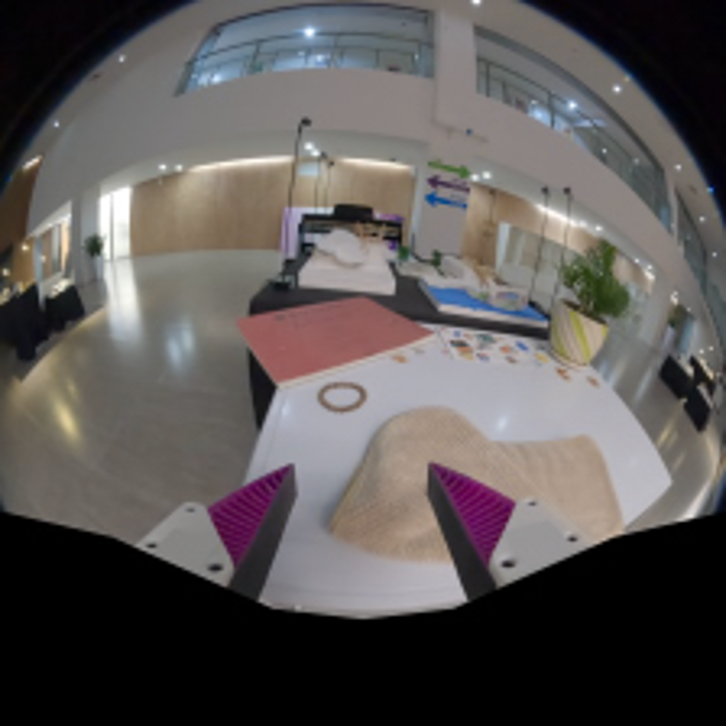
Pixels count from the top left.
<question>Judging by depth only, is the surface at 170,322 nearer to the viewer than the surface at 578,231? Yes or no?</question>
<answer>yes</answer>
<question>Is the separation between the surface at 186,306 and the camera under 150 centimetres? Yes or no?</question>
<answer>no</answer>
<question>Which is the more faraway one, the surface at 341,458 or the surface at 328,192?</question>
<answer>the surface at 328,192</answer>
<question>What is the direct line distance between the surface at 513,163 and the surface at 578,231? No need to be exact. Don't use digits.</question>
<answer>three hundred ninety-five centimetres</answer>
